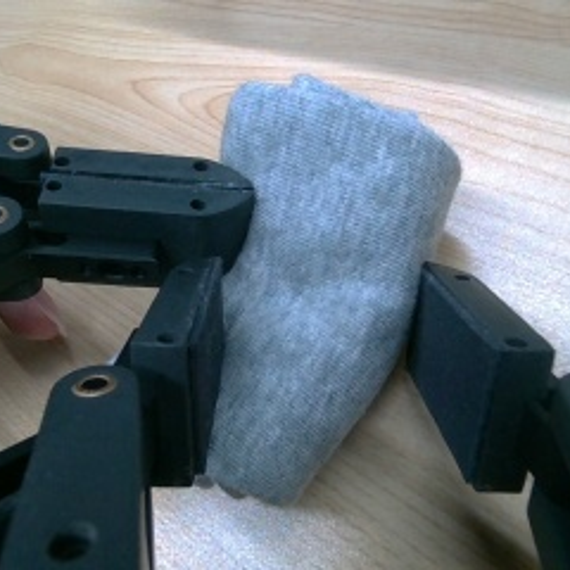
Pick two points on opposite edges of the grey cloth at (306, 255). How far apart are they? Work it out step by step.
Actual span ≈ 7.3 cm
Opposite edges: (229, 487), (359, 97)
Apparent span = √((359 - 229)² + (487 - 97)²) = 411 px
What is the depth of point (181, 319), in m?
0.072
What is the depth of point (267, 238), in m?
0.102
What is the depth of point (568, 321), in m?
0.103
